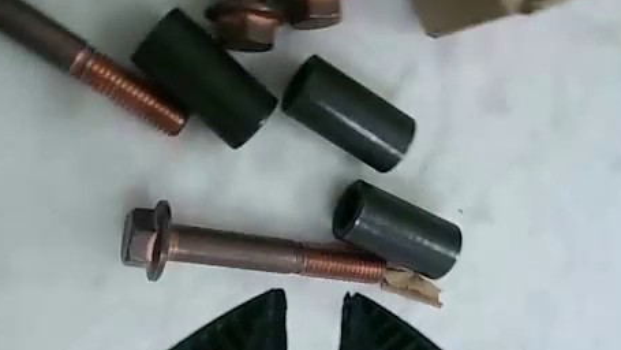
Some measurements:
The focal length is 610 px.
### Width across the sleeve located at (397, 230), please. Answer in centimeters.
Edge to edge, the sleeve located at (397, 230) spans 1.8 cm.

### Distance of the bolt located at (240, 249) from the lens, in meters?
In camera coordinates, the bolt located at (240, 249) has a depth of 0.168 m.

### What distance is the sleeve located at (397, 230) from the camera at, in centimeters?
From the viewpoint of this photo, the sleeve located at (397, 230) is 17.5 cm away.

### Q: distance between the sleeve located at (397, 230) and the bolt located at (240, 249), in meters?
Going straight from the sleeve located at (397, 230) to the bolt located at (240, 249) covers 0.045 m.

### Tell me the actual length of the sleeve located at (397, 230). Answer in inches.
The longest measurement of the sleeve located at (397, 230) is around 1.5 in.

